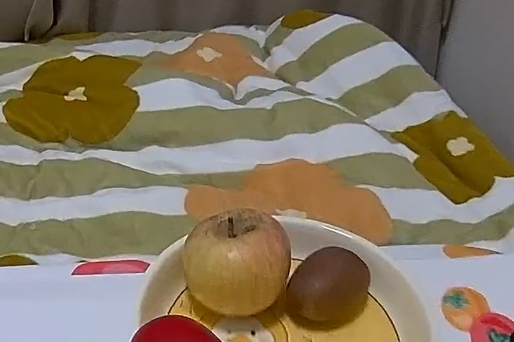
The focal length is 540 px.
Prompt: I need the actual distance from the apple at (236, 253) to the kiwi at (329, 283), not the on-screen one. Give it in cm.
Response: 6.9

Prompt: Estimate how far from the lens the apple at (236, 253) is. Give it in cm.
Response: 32.9

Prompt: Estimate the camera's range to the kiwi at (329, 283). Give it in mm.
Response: 347

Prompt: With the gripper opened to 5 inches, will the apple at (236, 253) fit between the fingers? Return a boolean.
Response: true

